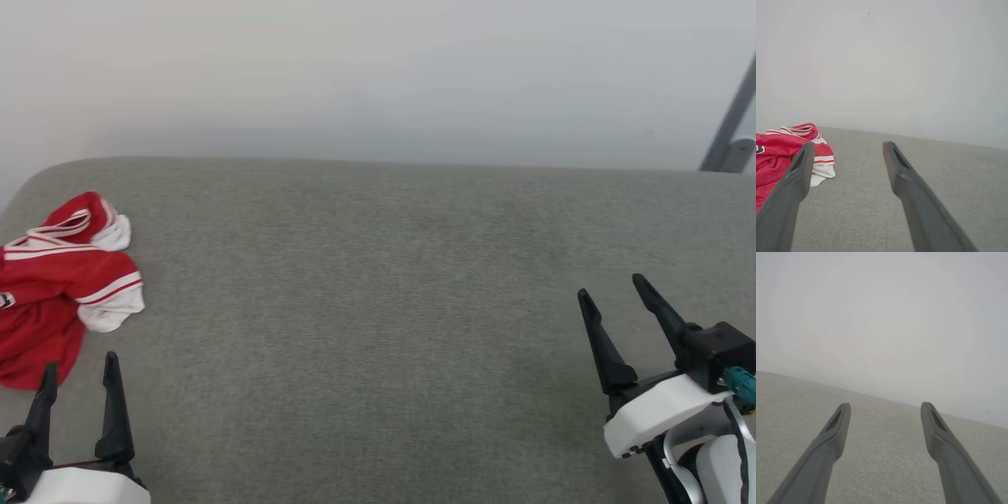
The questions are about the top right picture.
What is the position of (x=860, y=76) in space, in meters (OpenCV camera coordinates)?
(-0.072, -0.169, 0.577)

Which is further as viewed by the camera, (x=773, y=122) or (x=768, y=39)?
(x=773, y=122)

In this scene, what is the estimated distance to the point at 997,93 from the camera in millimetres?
642

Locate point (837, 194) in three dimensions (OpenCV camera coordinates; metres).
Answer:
(-0.073, 0.114, 0.280)

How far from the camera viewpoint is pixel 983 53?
0.58 m

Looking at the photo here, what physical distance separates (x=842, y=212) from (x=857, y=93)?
1.398 ft

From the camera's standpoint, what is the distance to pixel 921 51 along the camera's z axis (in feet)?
1.84

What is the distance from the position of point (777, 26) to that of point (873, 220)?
1.978 ft

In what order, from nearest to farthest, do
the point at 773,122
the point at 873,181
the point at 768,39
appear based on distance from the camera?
the point at 873,181 → the point at 768,39 → the point at 773,122

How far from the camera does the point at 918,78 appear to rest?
0.60 meters

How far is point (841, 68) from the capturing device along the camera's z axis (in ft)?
1.84

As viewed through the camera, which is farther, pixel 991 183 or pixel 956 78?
pixel 956 78

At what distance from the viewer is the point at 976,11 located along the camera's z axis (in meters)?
0.53

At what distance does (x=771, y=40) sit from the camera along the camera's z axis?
50.3 cm

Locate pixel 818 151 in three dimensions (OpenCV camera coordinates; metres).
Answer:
(-0.110, 0.045, 0.292)

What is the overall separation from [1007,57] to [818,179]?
0.66 m

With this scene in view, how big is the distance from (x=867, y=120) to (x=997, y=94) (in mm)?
448

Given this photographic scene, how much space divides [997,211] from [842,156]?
276mm

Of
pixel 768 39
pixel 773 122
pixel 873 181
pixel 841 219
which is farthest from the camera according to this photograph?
pixel 773 122

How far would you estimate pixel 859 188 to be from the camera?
294 millimetres

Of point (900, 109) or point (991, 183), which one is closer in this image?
point (991, 183)

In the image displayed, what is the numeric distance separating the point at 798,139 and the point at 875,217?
17.0 centimetres

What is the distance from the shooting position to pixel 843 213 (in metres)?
0.25
